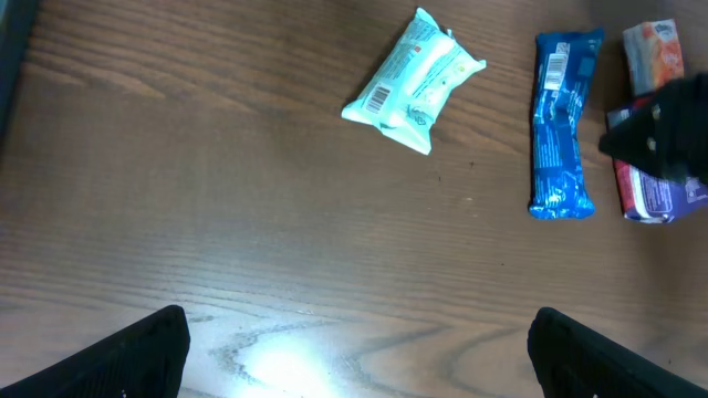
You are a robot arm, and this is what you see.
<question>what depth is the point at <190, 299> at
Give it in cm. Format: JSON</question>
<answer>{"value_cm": 30.6}</answer>
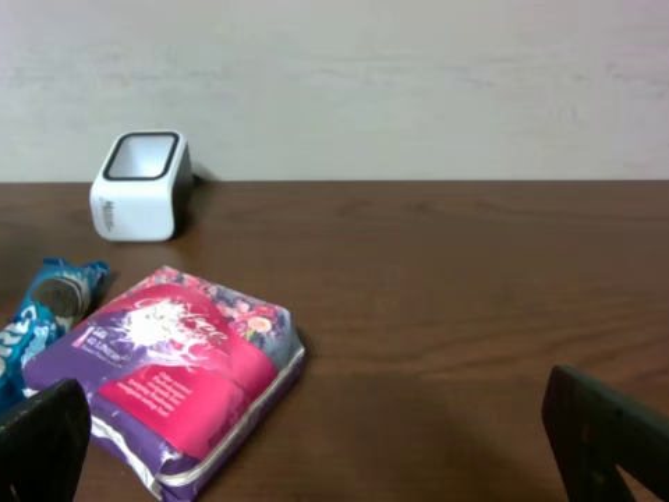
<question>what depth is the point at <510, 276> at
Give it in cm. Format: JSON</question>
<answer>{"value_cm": 41.9}</answer>
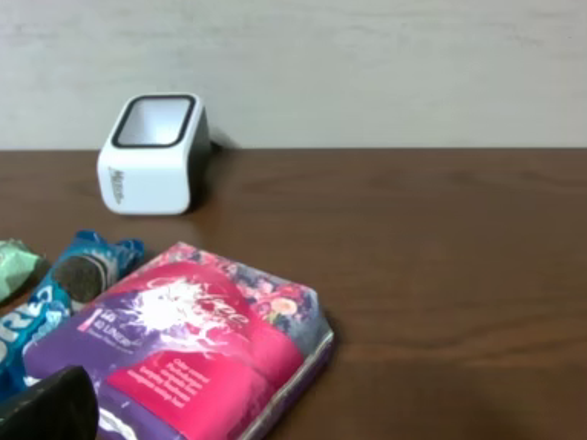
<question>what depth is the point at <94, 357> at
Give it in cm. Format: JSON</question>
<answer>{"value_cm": 26.4}</answer>
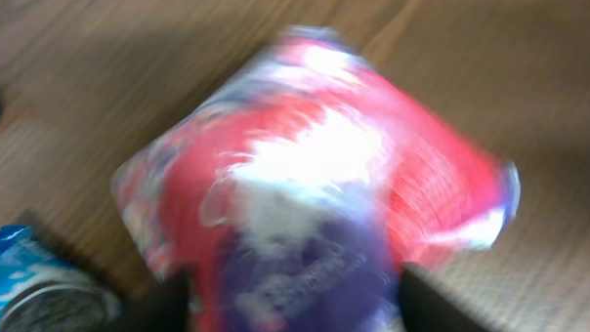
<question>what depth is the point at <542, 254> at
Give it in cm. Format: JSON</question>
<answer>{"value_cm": 17.4}</answer>
